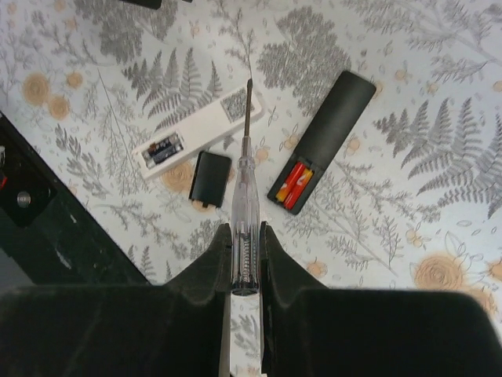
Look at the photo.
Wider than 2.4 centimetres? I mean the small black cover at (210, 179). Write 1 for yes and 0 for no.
1
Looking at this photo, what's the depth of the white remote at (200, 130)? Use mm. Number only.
319
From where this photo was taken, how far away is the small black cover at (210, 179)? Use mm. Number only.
332
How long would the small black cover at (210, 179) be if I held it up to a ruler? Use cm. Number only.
5.8
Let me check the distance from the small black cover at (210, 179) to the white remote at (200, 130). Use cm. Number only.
5.3
